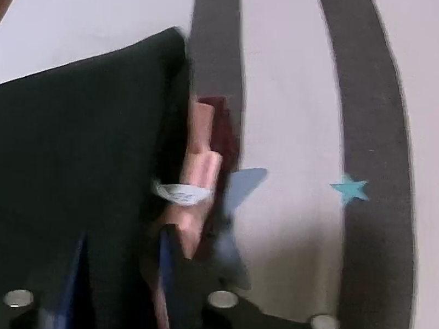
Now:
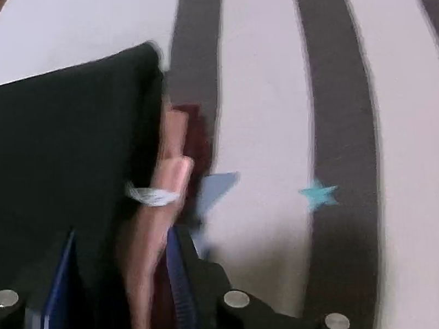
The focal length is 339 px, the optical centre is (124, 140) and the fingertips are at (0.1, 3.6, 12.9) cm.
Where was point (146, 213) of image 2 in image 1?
[175, 211]
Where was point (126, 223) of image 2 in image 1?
[153, 223]
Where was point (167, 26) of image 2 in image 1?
[185, 18]
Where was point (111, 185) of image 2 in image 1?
[135, 182]
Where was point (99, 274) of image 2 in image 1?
[124, 277]
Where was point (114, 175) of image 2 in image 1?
[139, 171]
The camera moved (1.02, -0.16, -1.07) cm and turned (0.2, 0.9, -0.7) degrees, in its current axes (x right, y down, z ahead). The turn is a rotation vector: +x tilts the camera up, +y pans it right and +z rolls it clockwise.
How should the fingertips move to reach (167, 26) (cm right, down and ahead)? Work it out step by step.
Match in image 1: (185, 18)
Lens distortion: too large to triangulate
Depth ≈ 27.6 cm
Right of the camera ≈ 3.6 cm
Down from the camera ≈ -9.8 cm
From the fingertips = (right, down, depth) − fingertips = (3.6, -9.8, 27.6) − (0.1, 3.6, 12.9) = (3.5, -13.4, 14.7) cm
Between the fingers? no
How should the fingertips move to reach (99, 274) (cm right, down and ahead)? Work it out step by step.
Match in image 1: (124, 277)
Lens distortion: too large to triangulate
Depth ≈ 13.3 cm
Right of the camera ≈ -1.1 cm
Down from the camera ≈ 5.6 cm
From the fingertips = (right, down, depth) − fingertips = (-1.1, 5.6, 13.3) − (0.1, 3.6, 12.9) = (-1.2, 2.0, 0.4) cm
Between the fingers? no
